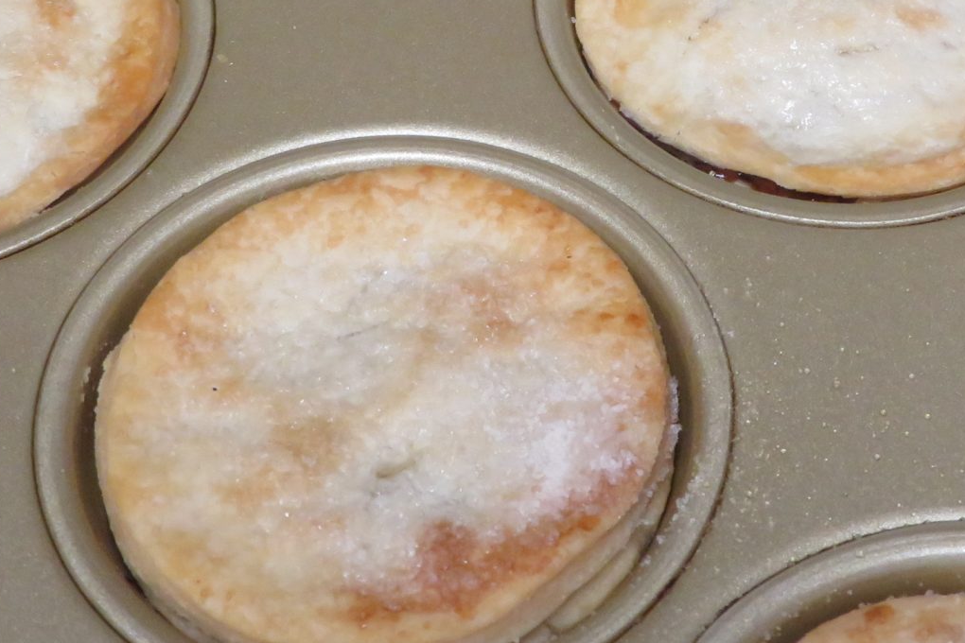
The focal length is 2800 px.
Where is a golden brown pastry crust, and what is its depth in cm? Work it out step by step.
Position in the image: (386, 425)
Endpoints: (105, 508), (657, 338)
Apparent size = sqrt((657 - 105)^2 + (508 - 338)^2) = 578 px
True size: about 6.1 cm
Distance from the camera = focal length * true size / apparent size = 2800 * 6.1 / 578 = 29.6 cm
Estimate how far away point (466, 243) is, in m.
0.309
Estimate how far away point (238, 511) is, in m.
0.291
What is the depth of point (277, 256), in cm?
30.9
